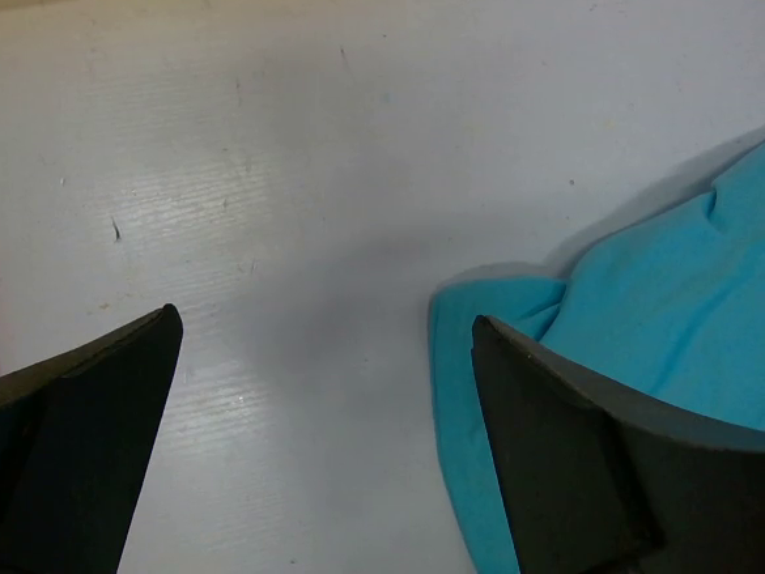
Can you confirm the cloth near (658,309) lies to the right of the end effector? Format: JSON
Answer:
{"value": true}
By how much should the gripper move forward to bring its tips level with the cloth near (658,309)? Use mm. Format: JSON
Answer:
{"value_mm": 93}
